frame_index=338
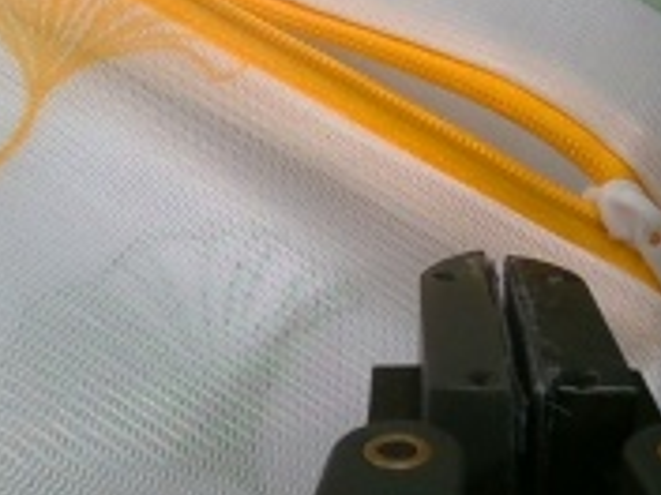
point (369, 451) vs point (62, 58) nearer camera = point (369, 451)
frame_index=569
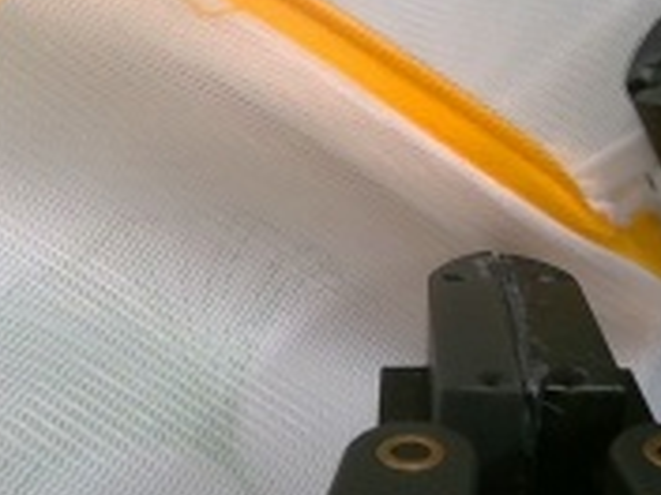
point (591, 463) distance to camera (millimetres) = 71
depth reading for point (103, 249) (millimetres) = 109
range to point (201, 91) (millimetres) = 123
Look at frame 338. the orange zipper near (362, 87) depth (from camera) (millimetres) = 121
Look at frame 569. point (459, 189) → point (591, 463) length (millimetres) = 54
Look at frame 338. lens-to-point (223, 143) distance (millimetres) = 121
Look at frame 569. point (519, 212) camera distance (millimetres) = 115
